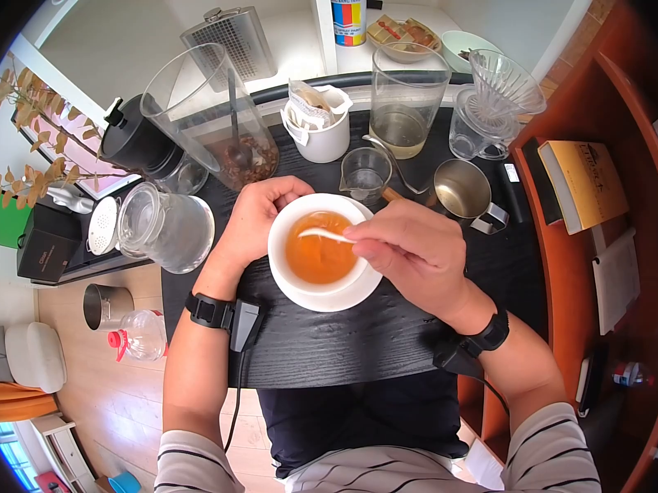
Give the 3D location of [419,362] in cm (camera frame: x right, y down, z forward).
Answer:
(11.6, 14.8, 28.4)

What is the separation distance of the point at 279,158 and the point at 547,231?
51.8 cm

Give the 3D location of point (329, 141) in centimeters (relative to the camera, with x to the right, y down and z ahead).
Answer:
(0.0, -13.5, 30.5)

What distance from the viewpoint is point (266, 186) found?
0.896 ft

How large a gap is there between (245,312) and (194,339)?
0.247ft

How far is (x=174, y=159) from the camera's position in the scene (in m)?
0.282

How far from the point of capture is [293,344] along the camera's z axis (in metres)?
0.305

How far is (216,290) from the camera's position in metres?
0.272

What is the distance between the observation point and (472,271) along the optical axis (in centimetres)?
30.1

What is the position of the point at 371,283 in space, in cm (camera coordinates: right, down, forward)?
(4.9, 4.2, 28.8)

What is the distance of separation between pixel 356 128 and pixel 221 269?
0.278 m

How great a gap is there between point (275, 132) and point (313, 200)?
0.637 ft

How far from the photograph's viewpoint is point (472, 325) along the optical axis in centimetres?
22.2

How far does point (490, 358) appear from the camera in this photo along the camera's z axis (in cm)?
22.7

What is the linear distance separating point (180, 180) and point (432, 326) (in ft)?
1.469

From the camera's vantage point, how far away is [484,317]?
0.219 meters

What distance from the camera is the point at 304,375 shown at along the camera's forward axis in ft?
0.973
